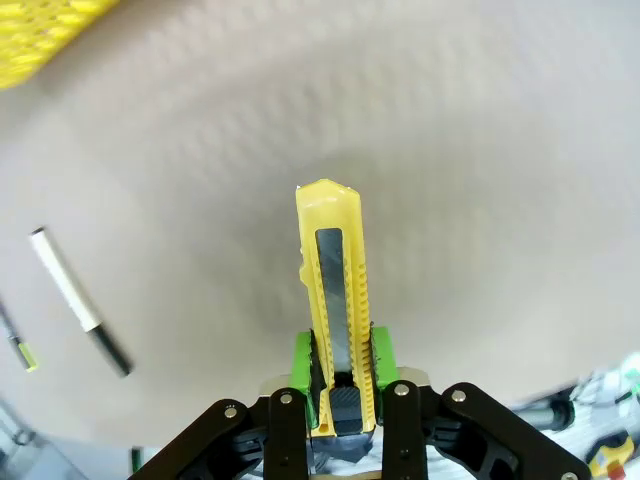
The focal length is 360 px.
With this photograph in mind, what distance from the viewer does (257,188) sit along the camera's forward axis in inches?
7.33

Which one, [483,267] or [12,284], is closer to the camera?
[483,267]

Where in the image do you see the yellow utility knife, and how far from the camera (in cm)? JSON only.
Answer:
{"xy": [335, 301], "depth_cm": 12.8}

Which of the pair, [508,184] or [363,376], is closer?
[363,376]

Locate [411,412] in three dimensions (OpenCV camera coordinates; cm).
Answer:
(2.6, 4.7, 9.0)

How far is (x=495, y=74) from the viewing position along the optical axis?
0.480ft

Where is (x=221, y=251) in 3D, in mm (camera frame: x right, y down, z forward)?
(-57, 5, 206)

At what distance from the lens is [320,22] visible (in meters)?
0.14

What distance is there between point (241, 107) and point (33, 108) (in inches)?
6.06

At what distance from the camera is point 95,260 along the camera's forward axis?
221 millimetres

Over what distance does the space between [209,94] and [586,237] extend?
0.23 meters

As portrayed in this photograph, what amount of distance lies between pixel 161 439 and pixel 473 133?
38.5 cm

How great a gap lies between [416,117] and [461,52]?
1.56 inches

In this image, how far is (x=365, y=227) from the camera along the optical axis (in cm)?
19.0

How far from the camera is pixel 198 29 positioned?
0.494 ft

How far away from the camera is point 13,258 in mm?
235

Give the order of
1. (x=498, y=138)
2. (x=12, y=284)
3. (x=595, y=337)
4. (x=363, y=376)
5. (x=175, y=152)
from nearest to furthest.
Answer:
(x=363, y=376) → (x=498, y=138) → (x=175, y=152) → (x=595, y=337) → (x=12, y=284)

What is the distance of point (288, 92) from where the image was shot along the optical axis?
162mm
